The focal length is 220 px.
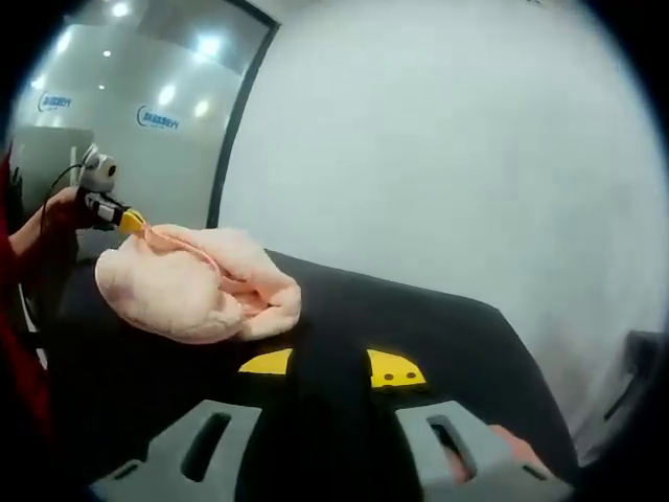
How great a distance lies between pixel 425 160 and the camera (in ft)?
1.80

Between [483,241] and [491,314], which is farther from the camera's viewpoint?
[483,241]

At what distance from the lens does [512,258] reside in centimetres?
42.6

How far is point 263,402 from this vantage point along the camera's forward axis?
6.2 centimetres

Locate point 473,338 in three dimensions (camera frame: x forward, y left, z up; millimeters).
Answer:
(232, -185, -116)

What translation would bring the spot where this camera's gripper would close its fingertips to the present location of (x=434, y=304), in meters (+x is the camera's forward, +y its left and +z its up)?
(0.262, -0.186, -0.050)

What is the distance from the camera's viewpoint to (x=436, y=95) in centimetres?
50.9

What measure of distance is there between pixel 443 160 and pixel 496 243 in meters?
0.27

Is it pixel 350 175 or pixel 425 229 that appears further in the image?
pixel 350 175

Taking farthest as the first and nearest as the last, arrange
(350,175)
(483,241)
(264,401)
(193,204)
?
(193,204) > (350,175) > (483,241) > (264,401)

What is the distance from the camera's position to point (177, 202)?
0.89 m

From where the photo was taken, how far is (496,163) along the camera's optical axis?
0.44 metres

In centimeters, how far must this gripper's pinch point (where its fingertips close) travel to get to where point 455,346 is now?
16.2

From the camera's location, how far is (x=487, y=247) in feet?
1.53

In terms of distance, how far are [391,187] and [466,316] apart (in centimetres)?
41.4

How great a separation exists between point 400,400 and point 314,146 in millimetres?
818

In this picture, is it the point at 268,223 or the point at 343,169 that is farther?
the point at 268,223

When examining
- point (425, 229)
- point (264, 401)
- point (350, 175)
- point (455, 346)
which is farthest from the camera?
point (350, 175)

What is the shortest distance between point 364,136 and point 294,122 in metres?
0.35

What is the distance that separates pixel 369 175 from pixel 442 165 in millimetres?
225

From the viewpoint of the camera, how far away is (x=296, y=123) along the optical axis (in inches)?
31.27

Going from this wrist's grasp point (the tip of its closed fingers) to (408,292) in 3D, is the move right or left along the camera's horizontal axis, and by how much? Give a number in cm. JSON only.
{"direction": "right", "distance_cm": 15.9}

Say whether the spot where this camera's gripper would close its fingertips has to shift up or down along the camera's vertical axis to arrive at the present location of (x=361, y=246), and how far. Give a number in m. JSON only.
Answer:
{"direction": "up", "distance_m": 0.069}

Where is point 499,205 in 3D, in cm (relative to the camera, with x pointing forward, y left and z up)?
(44.4, -43.0, 11.8)

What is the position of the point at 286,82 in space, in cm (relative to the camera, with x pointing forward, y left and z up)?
(84.1, 23.0, 83.9)

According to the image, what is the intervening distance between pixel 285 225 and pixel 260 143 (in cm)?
44.4

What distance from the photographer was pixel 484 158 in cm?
45.6
